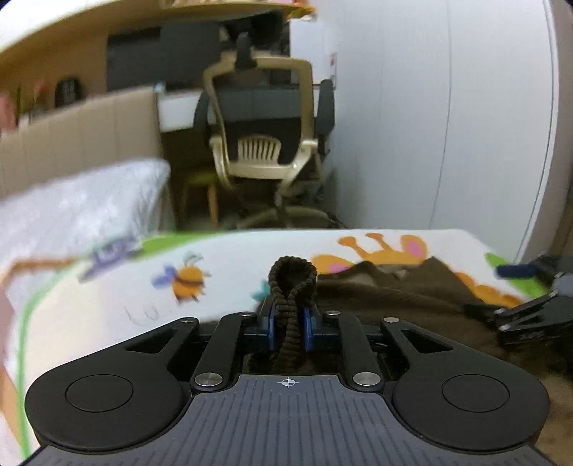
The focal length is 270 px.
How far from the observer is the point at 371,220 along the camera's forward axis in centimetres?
131.2

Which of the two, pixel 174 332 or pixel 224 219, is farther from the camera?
pixel 224 219

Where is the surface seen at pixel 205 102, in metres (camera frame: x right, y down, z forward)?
(-0.366, -0.606, 1.052)

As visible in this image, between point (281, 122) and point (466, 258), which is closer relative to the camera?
point (466, 258)

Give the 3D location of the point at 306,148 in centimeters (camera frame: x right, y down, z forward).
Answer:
(7.3, -35.4, 101.5)

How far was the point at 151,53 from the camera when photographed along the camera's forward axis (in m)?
1.118

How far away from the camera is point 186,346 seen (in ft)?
0.258

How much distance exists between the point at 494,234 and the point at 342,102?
3.355ft

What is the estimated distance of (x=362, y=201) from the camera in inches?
53.44

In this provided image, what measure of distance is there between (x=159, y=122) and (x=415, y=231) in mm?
1142

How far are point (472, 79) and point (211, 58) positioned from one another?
1.321m

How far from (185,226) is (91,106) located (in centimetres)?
89.1

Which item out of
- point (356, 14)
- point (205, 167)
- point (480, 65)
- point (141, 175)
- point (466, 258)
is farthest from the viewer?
point (205, 167)

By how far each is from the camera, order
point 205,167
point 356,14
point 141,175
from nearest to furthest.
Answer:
1. point 141,175
2. point 356,14
3. point 205,167

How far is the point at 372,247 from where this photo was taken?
356 millimetres

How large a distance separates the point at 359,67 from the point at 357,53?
0.076 meters

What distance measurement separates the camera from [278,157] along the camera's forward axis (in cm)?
107.4

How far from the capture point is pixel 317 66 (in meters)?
1.312

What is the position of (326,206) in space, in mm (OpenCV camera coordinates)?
(252, -212, 1736)

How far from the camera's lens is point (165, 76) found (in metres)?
1.190

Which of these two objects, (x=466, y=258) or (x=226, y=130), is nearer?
(x=466, y=258)

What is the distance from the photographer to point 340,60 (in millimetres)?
1186

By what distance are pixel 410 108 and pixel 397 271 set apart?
856 millimetres
